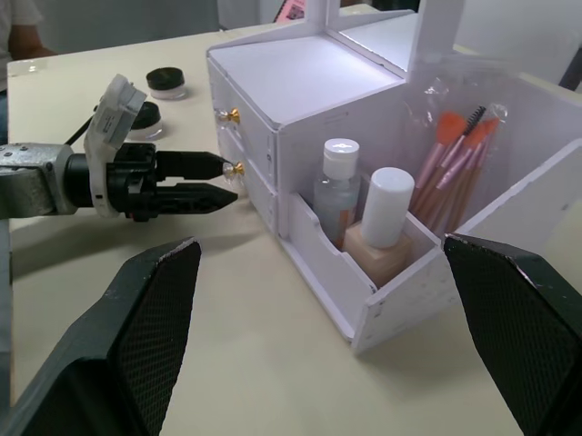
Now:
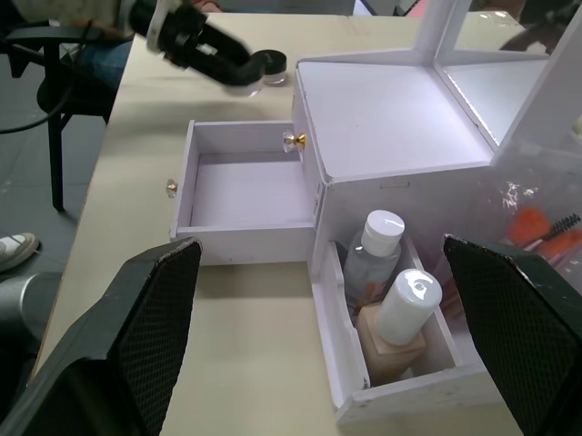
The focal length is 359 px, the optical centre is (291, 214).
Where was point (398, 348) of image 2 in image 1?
[389, 250]
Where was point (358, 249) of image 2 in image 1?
[324, 182]
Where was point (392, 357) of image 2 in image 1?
[387, 260]
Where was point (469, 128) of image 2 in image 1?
[377, 66]
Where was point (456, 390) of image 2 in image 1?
[447, 270]
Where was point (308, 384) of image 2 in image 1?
[316, 332]
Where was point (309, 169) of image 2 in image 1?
[251, 134]
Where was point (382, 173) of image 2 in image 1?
[322, 108]
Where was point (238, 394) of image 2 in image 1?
[253, 366]
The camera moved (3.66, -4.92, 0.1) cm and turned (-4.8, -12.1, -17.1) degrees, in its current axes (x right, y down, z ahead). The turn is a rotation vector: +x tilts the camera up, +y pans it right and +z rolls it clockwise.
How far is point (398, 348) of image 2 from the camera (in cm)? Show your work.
In image 1: (389, 250)
Lens distortion: small
Without the rotation = (389, 250) rotated by (4.8, 12.1, 17.1) degrees = (462, 263)
Parallax in y = 263 - 348 = -85 px
Pixels from centre = 263 - 214 = 49 px
Depth = (focal length · move down - pixels from centre · move ahead) / parallax = (359 · (-4.92) - 49 · 0.1) / (-85) = (-1766.28 - 4.9) / (-85) = -1771.18 / (-85) = 20.8 cm
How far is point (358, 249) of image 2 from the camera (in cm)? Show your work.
In image 1: (324, 182)
Lens distortion: small
Without the rotation = (324, 182) rotated by (4.8, 12.1, 17.1) degrees = (416, 173)
Parallax in y = 173 - 249 = -76 px
Pixels from centre = 173 - 214 = -41 px
Depth = (focal length · move down - pixels from centre · move ahead) / parallax = (359 · (-4.92) - (-41) · 0.1) / (-76) = (-1766.28 - (-4.1)) / (-76) = -1762.18 / (-76) = 23.2 cm
